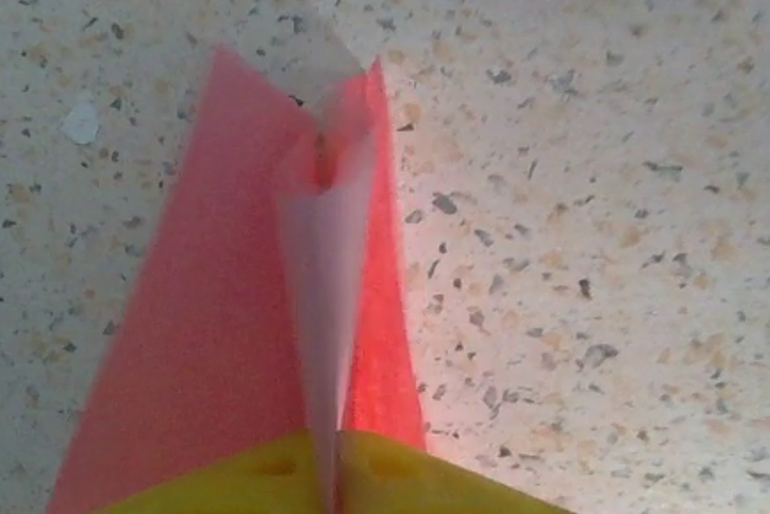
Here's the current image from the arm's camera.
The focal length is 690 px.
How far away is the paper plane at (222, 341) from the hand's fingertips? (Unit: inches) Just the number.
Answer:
1.7
